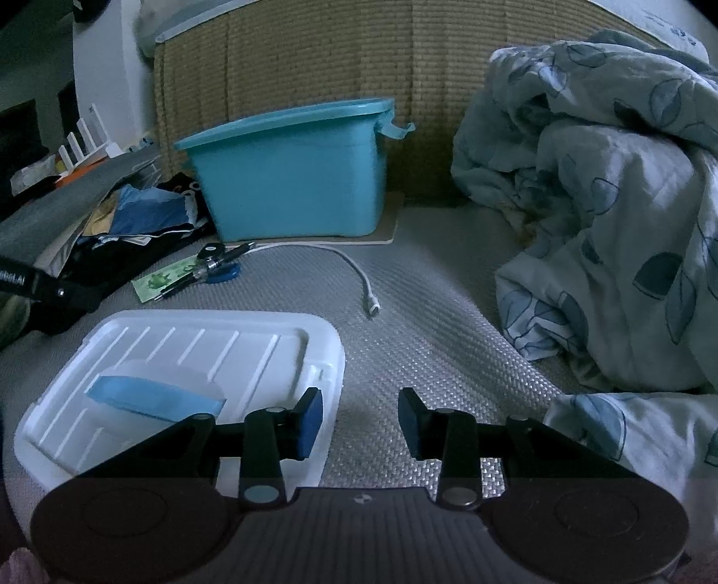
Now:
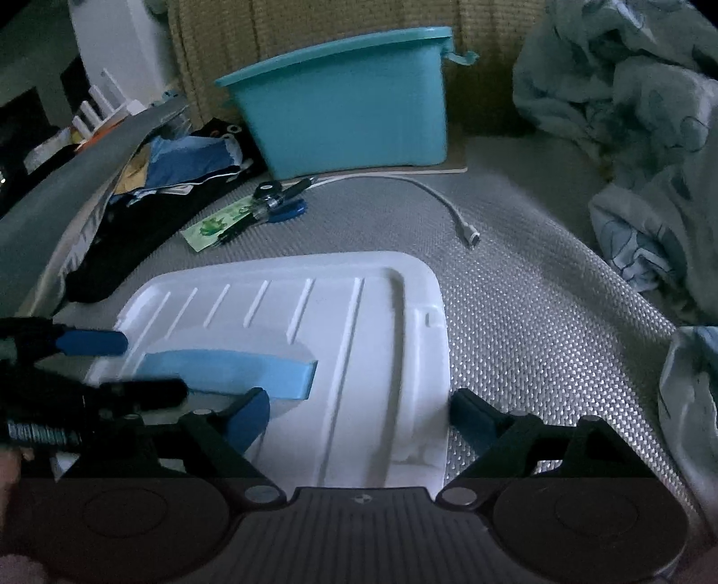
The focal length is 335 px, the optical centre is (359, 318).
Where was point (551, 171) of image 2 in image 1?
[472, 242]
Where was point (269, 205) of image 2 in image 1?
[209, 266]
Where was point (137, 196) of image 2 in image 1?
[101, 240]
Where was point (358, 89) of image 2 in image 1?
[295, 162]
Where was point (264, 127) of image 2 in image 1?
[214, 191]
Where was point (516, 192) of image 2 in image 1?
[430, 263]
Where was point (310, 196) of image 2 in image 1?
[245, 261]
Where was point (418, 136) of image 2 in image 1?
[347, 209]
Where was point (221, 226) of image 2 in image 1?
[166, 281]
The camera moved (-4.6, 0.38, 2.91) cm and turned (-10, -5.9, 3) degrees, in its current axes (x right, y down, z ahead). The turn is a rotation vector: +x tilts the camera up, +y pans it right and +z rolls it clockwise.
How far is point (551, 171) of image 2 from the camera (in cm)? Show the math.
In image 1: (472, 242)
Lens distortion: too large to triangulate
Depth ~ 27.1 cm
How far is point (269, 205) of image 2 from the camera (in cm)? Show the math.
In image 1: (209, 266)
Lens distortion: too large to triangulate
Depth ~ 31.8 cm
